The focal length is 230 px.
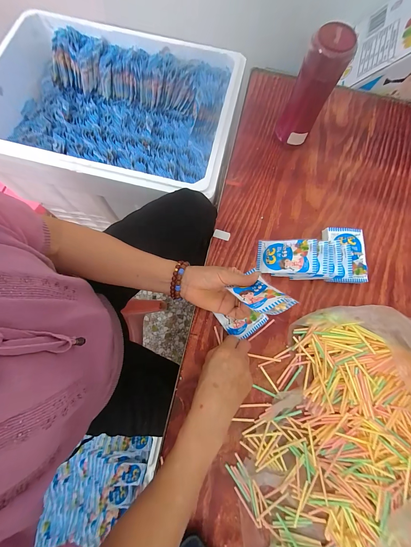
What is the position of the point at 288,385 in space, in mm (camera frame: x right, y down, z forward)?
(142, 192, 388)

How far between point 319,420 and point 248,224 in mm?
368

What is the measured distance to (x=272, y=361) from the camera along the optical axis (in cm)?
40.2

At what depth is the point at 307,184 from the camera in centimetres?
48.1

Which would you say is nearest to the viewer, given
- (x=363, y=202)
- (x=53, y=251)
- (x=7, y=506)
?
(x=7, y=506)

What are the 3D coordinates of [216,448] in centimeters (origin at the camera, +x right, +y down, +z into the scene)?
(1.3, 20.9, 26.9)

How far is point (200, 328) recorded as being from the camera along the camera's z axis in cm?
41.1

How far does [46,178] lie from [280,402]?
2.178 ft

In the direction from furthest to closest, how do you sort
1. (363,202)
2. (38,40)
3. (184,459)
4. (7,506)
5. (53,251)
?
(38,40), (363,202), (53,251), (184,459), (7,506)

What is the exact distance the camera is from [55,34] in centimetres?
56.1

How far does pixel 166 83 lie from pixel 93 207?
374 mm

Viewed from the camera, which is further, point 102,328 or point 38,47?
point 38,47

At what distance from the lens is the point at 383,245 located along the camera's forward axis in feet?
1.499

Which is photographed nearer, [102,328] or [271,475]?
[102,328]

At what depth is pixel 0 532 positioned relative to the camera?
0.557 ft

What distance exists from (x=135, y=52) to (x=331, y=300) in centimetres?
75.9

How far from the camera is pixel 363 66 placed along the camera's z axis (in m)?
0.549

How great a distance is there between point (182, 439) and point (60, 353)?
0.571 ft

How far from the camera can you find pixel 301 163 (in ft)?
1.600

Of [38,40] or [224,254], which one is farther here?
[38,40]

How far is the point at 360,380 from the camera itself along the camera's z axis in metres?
0.371

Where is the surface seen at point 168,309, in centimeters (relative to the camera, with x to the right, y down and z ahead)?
(-16.8, 16.5, 103.1)

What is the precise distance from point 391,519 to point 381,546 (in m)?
0.039
